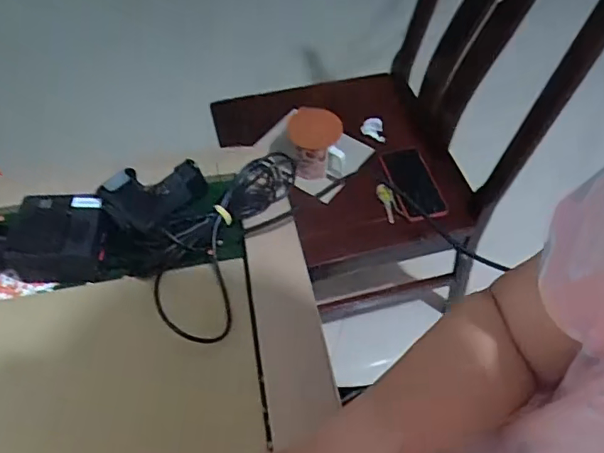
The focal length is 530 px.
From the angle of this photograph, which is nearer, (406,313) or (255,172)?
(255,172)

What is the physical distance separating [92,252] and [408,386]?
0.32 meters

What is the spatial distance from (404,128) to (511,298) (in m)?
0.69

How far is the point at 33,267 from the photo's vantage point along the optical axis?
19.05 inches

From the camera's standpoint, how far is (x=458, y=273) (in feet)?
3.69

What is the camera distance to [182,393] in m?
0.43

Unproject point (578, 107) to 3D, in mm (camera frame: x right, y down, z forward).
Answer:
(403, -173, 757)

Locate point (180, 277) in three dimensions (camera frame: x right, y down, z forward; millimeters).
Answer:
(-111, 47, 490)

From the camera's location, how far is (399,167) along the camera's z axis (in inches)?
41.20

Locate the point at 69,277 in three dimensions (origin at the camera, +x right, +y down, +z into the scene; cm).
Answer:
(-21.5, 4.7, 49.8)

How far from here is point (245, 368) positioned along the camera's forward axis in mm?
425

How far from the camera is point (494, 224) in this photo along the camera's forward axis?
36.39 inches

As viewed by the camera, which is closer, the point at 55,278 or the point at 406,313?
the point at 55,278

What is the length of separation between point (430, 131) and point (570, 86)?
0.33 metres

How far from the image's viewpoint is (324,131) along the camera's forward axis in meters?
1.00

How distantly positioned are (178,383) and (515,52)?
0.69 meters

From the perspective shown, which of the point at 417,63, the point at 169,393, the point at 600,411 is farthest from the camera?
the point at 417,63

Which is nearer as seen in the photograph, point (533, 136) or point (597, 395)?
point (597, 395)

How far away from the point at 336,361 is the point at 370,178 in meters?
0.65

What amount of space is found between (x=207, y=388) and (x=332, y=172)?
614 mm

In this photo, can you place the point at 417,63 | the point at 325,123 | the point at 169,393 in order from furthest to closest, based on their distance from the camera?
the point at 417,63
the point at 325,123
the point at 169,393

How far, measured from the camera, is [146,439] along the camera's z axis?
435mm

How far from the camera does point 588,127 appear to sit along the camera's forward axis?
0.80m
